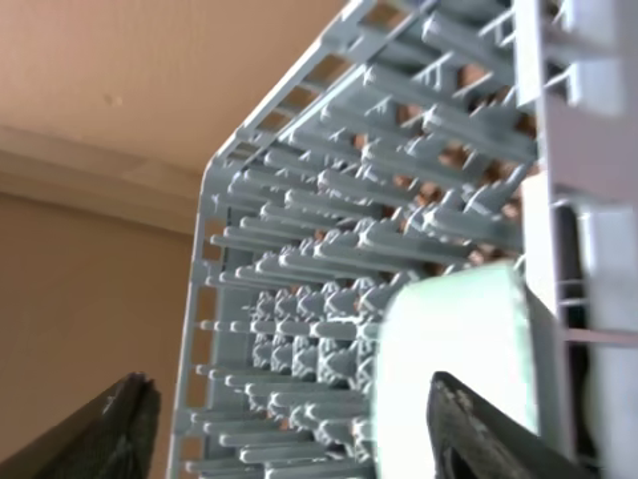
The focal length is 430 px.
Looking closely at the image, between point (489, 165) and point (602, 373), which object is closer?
point (602, 373)

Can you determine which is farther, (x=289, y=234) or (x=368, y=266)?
(x=289, y=234)

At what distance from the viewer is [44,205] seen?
2.167 ft

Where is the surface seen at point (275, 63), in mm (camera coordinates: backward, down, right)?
(-421, -173, -43)

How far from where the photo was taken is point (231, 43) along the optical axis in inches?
15.60

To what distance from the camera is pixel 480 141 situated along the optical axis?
24.9cm

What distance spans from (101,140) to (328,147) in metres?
0.417

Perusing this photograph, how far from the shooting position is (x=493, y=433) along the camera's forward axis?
0.222 ft

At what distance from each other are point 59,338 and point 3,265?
0.452 feet

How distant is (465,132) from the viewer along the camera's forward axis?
9.56 inches

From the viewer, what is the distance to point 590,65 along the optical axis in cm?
18.1

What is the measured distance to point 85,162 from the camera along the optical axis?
2.205 feet

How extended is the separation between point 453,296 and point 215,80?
384mm

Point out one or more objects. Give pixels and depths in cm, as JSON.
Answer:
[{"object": "bowl", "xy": [451, 359], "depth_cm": 14.6}]

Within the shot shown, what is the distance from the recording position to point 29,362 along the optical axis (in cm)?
60.0

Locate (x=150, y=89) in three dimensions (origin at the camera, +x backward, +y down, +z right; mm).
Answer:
(-476, -169, -191)

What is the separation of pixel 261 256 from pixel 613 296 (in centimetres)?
45.6

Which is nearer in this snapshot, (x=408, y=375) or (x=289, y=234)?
(x=408, y=375)
